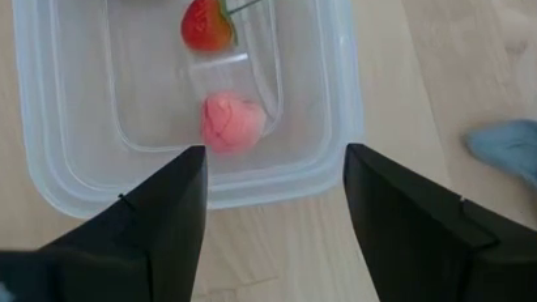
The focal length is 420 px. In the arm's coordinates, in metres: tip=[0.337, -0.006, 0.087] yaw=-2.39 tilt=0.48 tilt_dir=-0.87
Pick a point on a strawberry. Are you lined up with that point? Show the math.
Strawberry: at (205, 22)
Where the gripper would land: (251, 152)
Error right in the image ≈ -0.021 m
Error up in the image ≈ 0.058 m
Image right, in the arm's axes = (cos(yaw), sin(yaw)) = (cos(-2.39), sin(-2.39)) = (-0.731, -0.683)
Image up, in the arm's axes = (-sin(yaw), cos(yaw)) = (0.683, -0.731)
Move = error right · image right + error up · image up = -0.021 · (-0.731, -0.683) + 0.058 · (0.683, -0.731) = (0.055, -0.028) m
Goal = tip + move = (0.337, -0.006) + (0.055, -0.028) = (0.392, -0.034) m
Distance to move = √(0.055² + (-0.028)²) = 0.062 m
Lined up (within 0.02 m)? 0.062 ≥ 0.02, so no
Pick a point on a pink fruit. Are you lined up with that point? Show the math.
Pink fruit: at (233, 122)
Where the gripper would land: (251, 152)
Error right in the image ≈ -0.009 m
Error up in the image ≈ 0.014 m
Image right, in the arm's axes = (cos(yaw), sin(yaw)) = (cos(-2.39), sin(-2.39)) = (-0.731, -0.683)
Image up, in the arm's axes = (-sin(yaw), cos(yaw)) = (0.683, -0.731)
Move = error right · image right + error up · image up = -0.009 · (-0.731, -0.683) + 0.014 · (0.683, -0.731) = (0.016, -0.004) m
Goal = tip + move = (0.337, -0.006) + (0.016, -0.004) = (0.353, -0.010) m
Distance to move = √(0.016² + (-0.004)²) = 0.016 m
Lined up (within 0.02 m)? 0.016 < 0.02, so yes
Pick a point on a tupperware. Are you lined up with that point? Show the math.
Tupperware: at (63, 178)
Where the gripper would land: (251, 152)
Error right in the image ≈ -0.087 m
Error up in the image ≈ -0.011 m
Image right, in the arm's axes = (cos(yaw), sin(yaw)) = (cos(-2.39), sin(-2.39)) = (-0.731, -0.683)
Image up, in the arm's axes = (-sin(yaw), cos(yaw)) = (0.683, -0.731)
Move = error right · image right + error up · image up = -0.087 · (-0.731, -0.683) + (-0.011) · (0.683, -0.731) = (0.056, 0.067) m
Goal = tip + move = (0.337, -0.006) + (0.056, 0.067) = (0.393, 0.061) m
Distance to move = √(0.056² + 0.067²) = 0.087 m
Lined up (within 0.02 m)? 0.087 ≥ 0.02, so no
